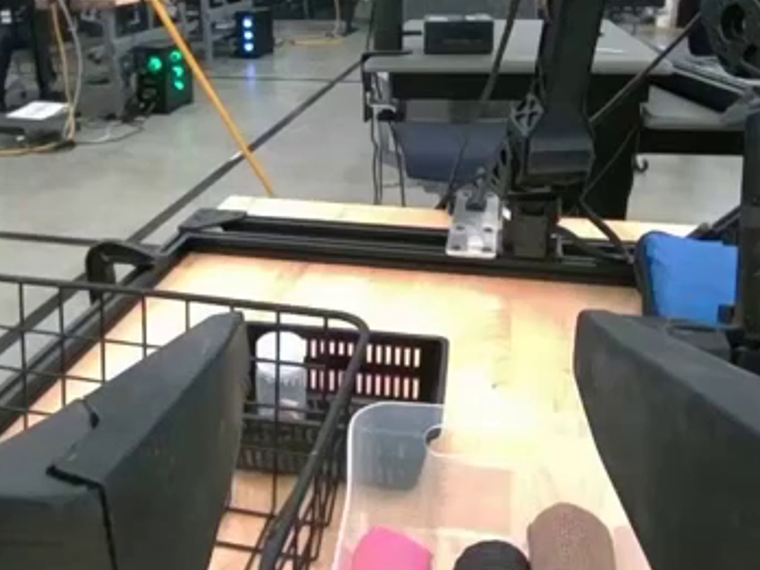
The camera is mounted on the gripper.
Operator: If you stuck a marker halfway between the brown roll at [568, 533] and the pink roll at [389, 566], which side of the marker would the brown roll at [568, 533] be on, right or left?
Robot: right
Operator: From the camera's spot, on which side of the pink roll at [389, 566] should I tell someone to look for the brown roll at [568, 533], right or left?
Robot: right
